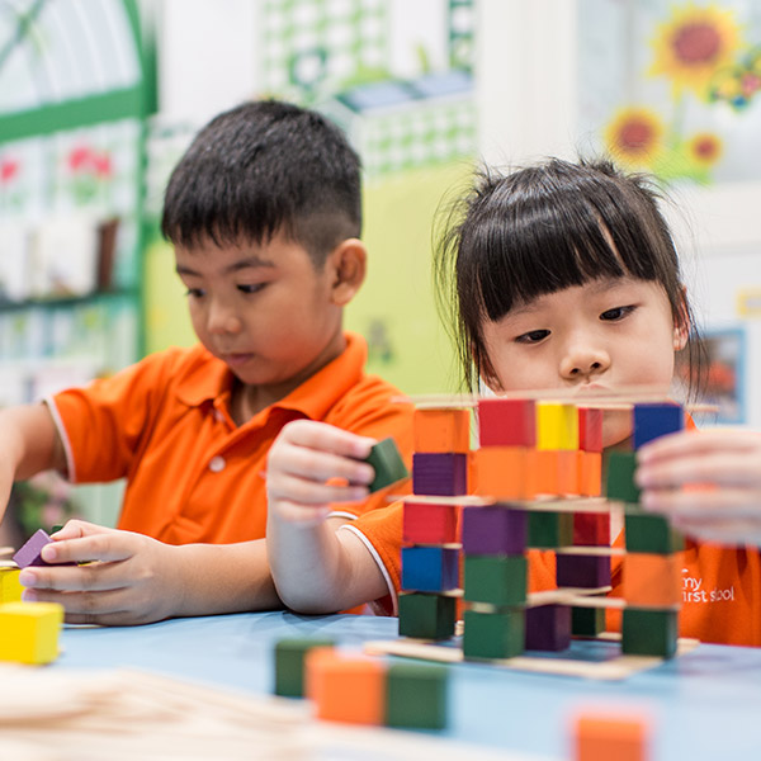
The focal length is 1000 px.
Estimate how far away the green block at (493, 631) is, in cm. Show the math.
Opposite edges: (463, 634), (524, 634)
Actual span ≈ 3.7 cm
Span in the image = 524 - 463 = 61 px
Distance = focal length * actual span / span in the image = 1000 * 3.7 / 61 = 60.7 cm
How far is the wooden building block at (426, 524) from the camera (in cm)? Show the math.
Opposite edges: (403, 524), (456, 524)
Actual span ≈ 3.6 cm
Span in the image = 456 - 403 = 53 px
Distance = focal length * actual span / span in the image = 1000 * 3.6 / 53 = 67.9 cm
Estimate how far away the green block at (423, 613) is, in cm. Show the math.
Opposite edges: (398, 616), (455, 616)
Actual span ≈ 3.9 cm
Span in the image = 455 - 398 = 57 px
Distance = focal length * actual span / span in the image = 1000 * 3.9 / 57 = 68.4 cm
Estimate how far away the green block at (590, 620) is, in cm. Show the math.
Opposite edges: (571, 622), (605, 622)
Actual span ≈ 2.4 cm
Span in the image = 605 - 571 = 34 px
Distance = focal length * actual span / span in the image = 1000 * 2.4 / 34 = 70.6 cm
